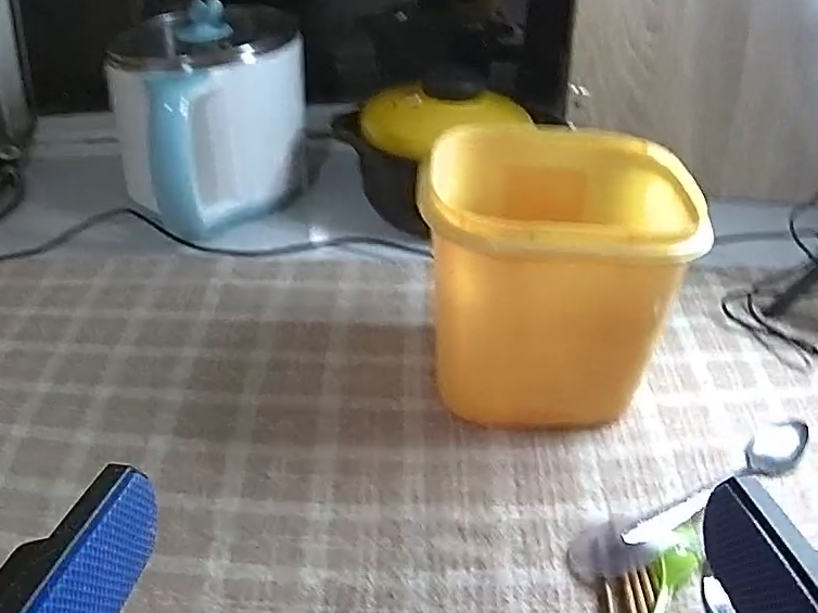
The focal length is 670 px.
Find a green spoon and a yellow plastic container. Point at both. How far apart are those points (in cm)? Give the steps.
Green spoon: at (676, 563), depth: about 30.0 cm
Yellow plastic container: at (567, 241), depth: about 28.8 cm
Difference across the image: about 17.1 cm
Depth difference = 30.0 - 28.8 = 1.2 cm
Total distance = sqrt(difference across the image^2 + depth difference^2) = sqrt(17.1^2 + 1.2^2) = 17.1 cm
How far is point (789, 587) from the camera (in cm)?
7.5
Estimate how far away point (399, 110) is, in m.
0.512
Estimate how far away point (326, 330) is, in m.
0.441
